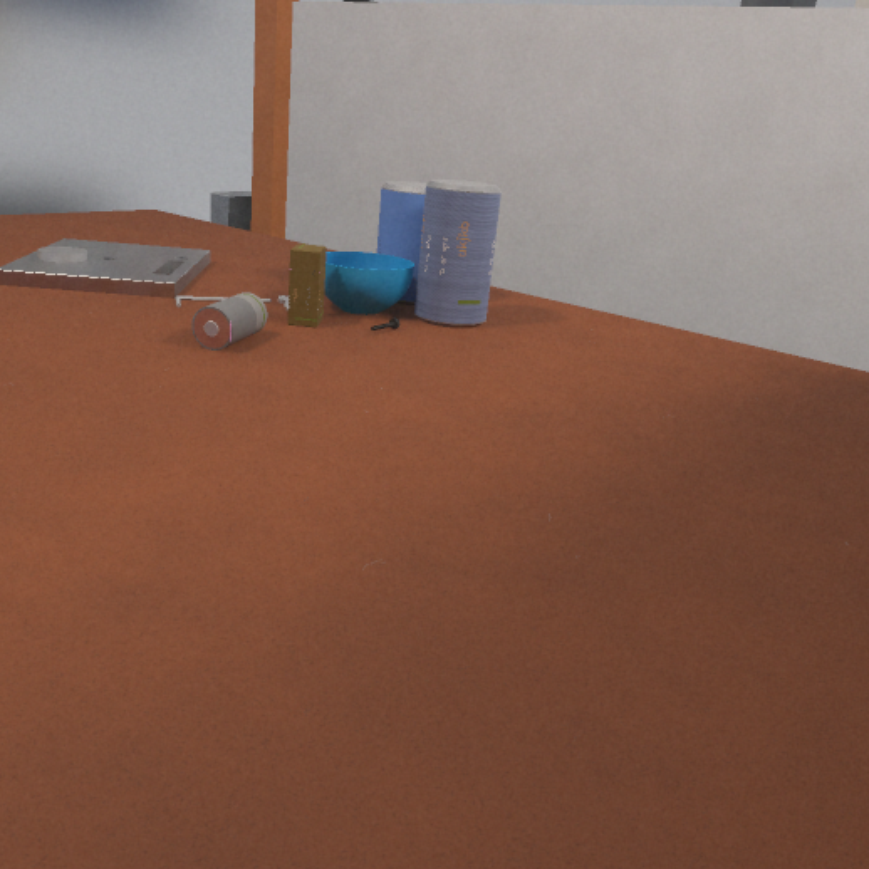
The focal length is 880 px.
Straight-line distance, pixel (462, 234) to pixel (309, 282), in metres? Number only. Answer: 0.14
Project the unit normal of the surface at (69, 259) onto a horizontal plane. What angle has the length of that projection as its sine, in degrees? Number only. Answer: 9
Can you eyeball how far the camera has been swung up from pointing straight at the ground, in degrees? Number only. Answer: 70
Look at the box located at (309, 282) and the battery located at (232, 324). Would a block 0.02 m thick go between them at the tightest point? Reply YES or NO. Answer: YES
